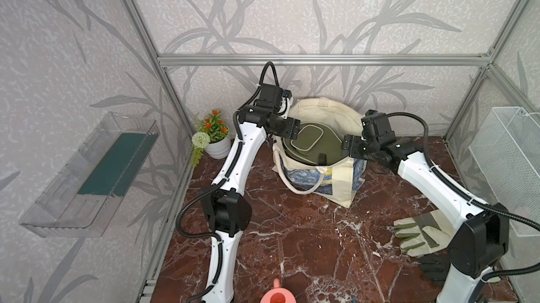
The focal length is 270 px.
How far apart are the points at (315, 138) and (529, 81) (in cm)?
69.4
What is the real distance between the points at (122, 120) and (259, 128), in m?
0.451
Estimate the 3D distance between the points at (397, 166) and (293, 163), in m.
0.333
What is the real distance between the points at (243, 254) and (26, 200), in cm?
55.0
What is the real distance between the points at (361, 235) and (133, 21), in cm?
101.7
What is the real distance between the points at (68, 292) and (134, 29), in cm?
76.6
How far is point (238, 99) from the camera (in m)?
1.111
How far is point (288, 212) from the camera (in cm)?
99.1
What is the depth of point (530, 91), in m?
0.825
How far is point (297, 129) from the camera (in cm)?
84.7
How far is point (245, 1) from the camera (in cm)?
83.7
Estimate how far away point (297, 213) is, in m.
0.990
